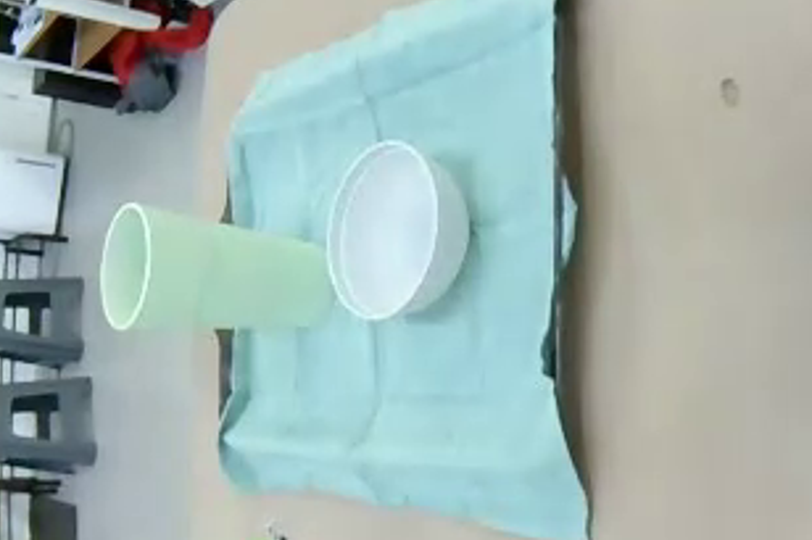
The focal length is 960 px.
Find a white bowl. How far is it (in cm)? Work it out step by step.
Pixel: (396, 243)
Edge pixels: (398, 143), (398, 314)
Size in the image = 314 - 143 = 171 px
True size ≈ 9.7 cm
Distance = focal length · true size / size in the image = 960 · 9.7 / 171 = 54.5 cm
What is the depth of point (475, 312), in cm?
51.0
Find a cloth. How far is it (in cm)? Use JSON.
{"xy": [425, 409], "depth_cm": 51.6}
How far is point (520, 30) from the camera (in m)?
0.510
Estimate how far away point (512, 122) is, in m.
0.509
